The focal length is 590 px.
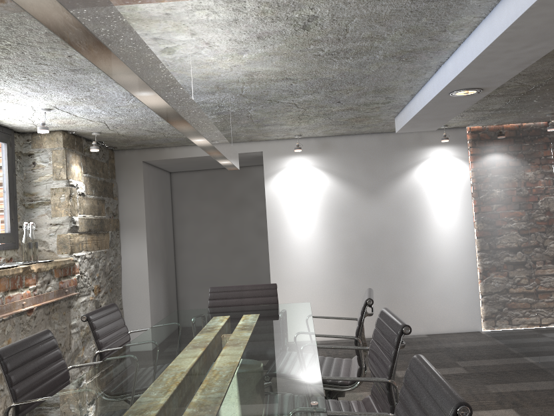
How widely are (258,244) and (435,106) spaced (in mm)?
3889

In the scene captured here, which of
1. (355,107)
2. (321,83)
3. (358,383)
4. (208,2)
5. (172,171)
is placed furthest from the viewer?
(172,171)

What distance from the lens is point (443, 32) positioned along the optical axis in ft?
9.67

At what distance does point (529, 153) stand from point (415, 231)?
1.83 m

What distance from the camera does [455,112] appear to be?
14.7 ft

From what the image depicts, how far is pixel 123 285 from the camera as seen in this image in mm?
6309

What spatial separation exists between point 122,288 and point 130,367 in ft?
13.4

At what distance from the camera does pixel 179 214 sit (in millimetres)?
7681

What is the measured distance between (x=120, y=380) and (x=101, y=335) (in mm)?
1052

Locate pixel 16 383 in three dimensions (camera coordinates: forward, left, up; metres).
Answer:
(2.24, 0.97, -0.65)

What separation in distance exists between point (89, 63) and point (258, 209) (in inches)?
183

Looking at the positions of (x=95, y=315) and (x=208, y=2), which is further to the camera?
(x=95, y=315)

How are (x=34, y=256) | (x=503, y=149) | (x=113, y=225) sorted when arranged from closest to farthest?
(x=34, y=256), (x=503, y=149), (x=113, y=225)

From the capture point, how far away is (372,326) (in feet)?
20.3

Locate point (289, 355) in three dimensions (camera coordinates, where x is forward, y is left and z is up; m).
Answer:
(2.39, -0.05, -0.59)

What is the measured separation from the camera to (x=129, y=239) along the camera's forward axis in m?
6.32

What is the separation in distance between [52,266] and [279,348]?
2616 millimetres

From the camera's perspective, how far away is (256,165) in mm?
7608

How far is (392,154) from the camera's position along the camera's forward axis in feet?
20.5

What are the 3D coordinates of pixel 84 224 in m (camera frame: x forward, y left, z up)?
(5.28, 1.70, -0.14)

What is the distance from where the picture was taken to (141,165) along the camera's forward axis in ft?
20.8

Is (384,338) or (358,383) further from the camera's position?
(358,383)
